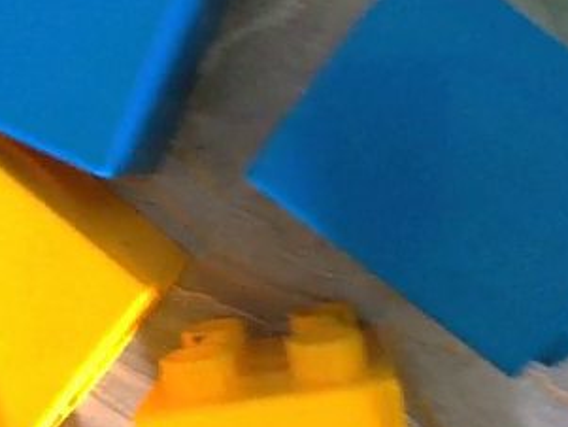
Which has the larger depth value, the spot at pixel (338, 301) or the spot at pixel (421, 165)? the spot at pixel (338, 301)
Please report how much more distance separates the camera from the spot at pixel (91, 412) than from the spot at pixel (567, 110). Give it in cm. about 3.6 centimeters
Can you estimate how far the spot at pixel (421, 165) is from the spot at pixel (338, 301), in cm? about 3.9 centimeters
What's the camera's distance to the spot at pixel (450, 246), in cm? about 8.2 centimeters
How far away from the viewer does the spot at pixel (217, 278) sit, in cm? about 11.5 centimeters
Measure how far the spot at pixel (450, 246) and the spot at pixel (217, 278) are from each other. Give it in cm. about 4.4 centimeters
